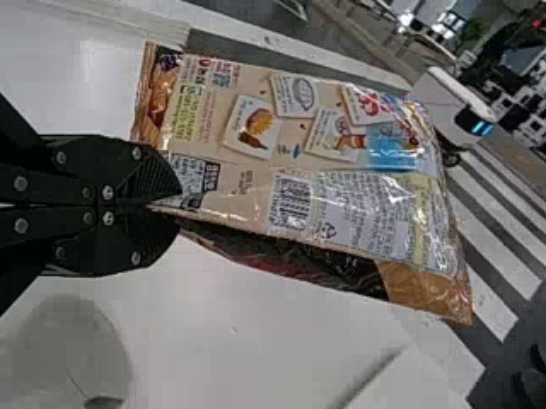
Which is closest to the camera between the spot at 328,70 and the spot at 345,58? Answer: The spot at 328,70.
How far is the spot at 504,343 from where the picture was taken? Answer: 1.93 m.
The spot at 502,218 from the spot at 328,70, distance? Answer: 2.40 m.
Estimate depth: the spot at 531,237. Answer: 3.47 m.
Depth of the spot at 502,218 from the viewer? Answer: 3.44 m.
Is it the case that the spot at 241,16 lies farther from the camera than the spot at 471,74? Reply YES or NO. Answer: NO.
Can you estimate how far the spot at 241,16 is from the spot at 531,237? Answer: 3.75 m.
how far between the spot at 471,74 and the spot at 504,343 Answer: 6.41 m.
